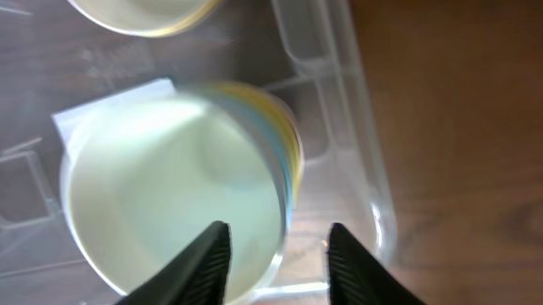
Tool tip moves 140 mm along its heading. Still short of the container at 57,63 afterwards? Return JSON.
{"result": true}
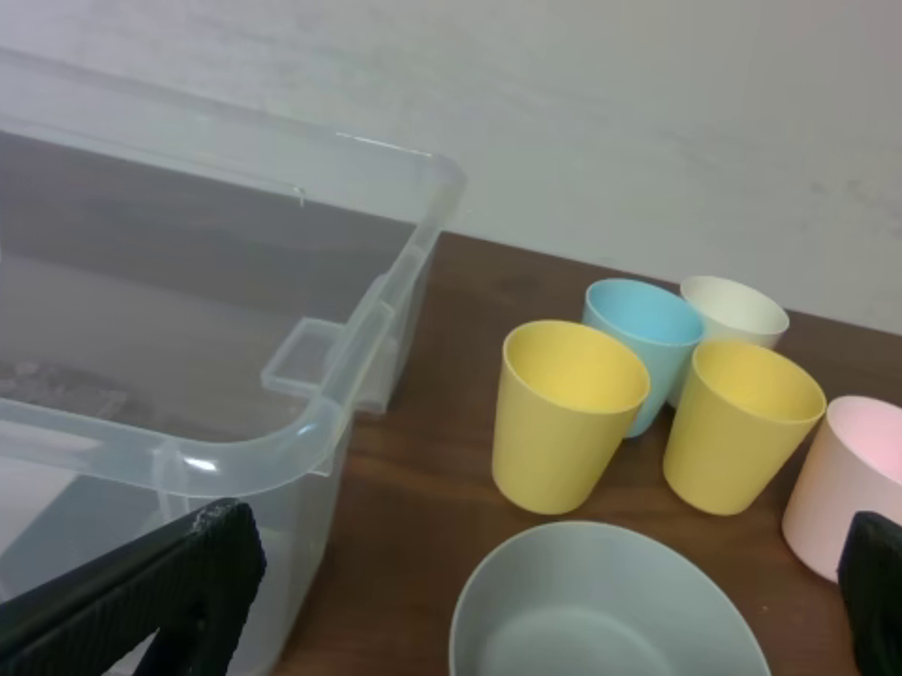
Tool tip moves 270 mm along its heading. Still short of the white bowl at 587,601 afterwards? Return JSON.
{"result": false}
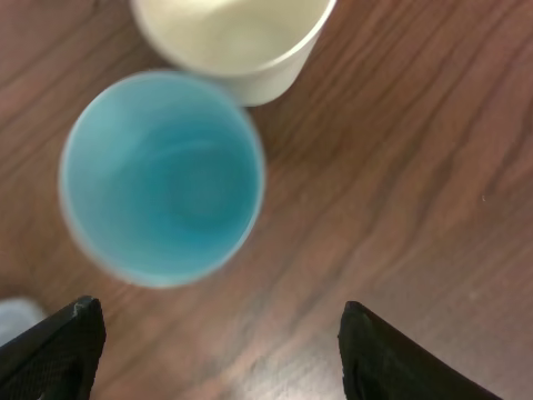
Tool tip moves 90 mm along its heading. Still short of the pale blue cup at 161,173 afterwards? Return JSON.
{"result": true}
